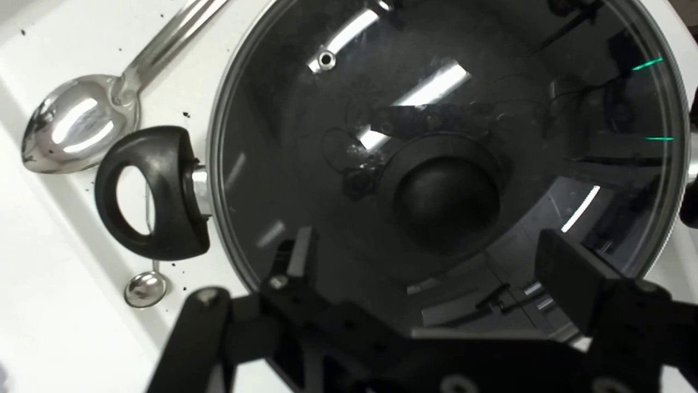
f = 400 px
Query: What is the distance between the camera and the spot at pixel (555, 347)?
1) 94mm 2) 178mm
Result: 1)
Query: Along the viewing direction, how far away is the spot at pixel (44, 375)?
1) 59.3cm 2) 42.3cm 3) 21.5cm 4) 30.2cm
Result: 2)
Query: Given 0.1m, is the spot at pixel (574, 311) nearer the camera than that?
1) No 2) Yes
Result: 1)
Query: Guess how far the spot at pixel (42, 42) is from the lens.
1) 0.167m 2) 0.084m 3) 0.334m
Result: 3)
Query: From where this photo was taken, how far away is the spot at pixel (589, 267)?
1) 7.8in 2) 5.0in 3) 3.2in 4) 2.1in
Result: 2)
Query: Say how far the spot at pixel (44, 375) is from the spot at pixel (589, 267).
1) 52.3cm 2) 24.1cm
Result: 1)
